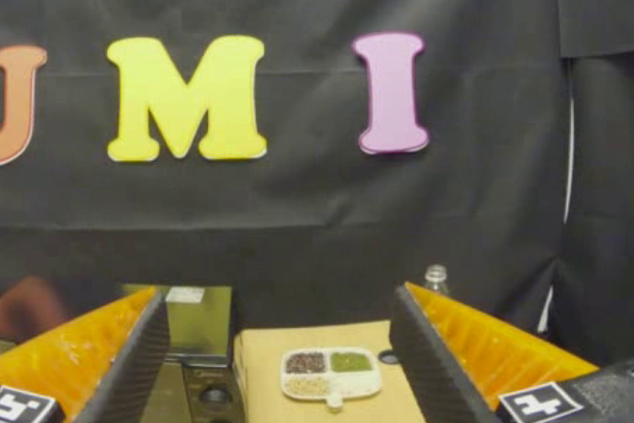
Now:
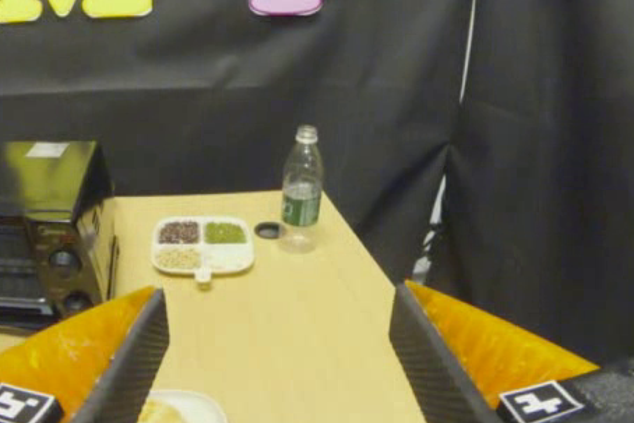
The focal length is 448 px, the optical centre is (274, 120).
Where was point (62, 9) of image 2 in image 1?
[179, 150]
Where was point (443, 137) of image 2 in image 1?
[550, 253]
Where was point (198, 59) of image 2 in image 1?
[317, 196]
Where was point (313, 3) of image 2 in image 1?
[420, 139]
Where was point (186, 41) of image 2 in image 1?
[300, 181]
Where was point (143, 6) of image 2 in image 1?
[258, 148]
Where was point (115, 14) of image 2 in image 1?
[231, 156]
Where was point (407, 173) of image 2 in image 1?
[516, 291]
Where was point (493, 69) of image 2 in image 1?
[595, 181]
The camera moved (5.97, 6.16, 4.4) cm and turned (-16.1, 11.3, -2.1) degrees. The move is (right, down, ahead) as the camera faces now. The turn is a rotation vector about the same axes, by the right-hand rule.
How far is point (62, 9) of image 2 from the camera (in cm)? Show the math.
In image 1: (179, 150)
Lens distortion: too large to triangulate
Depth ~ 84.3 cm
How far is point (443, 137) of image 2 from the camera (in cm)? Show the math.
In image 1: (550, 253)
Lens distortion: too large to triangulate
Depth ~ 107.1 cm
